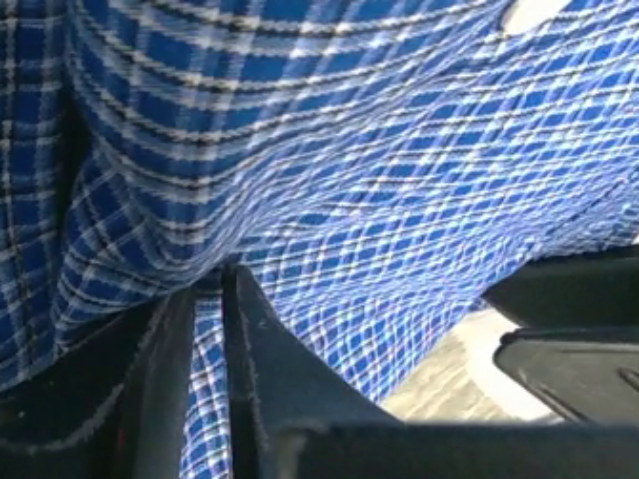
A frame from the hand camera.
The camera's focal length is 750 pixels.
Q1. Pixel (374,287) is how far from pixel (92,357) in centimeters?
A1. 9.4 cm

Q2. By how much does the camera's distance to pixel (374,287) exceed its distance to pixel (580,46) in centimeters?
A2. 3.8 cm

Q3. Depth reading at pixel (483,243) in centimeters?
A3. 20.1 cm

